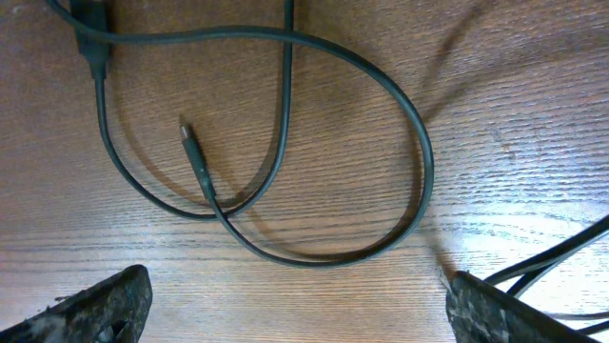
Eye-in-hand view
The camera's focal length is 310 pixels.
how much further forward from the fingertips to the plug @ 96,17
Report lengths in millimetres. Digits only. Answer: 95
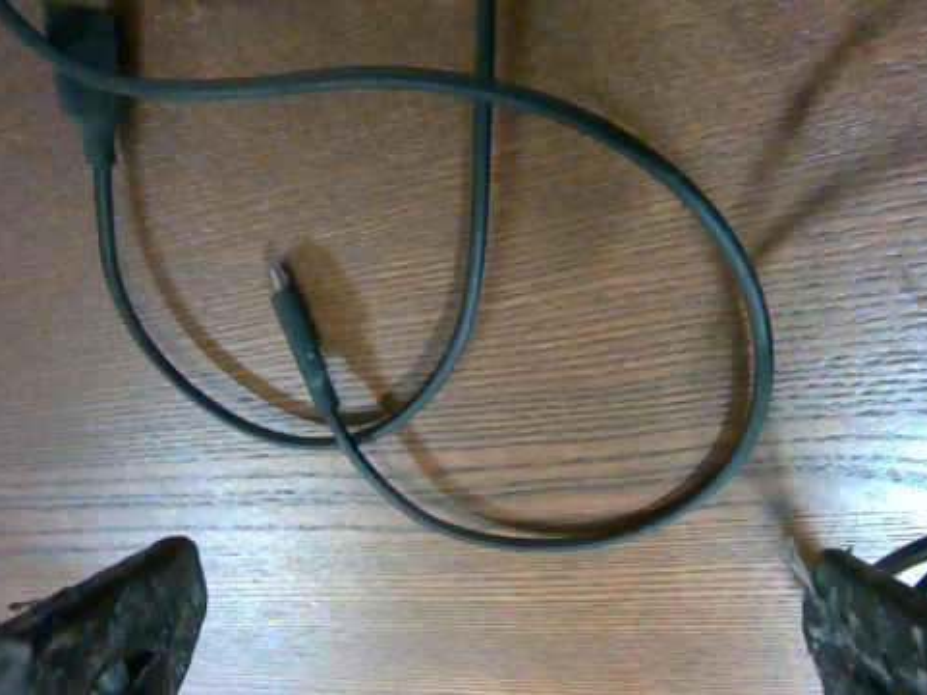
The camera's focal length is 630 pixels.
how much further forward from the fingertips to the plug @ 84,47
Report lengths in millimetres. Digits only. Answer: 95
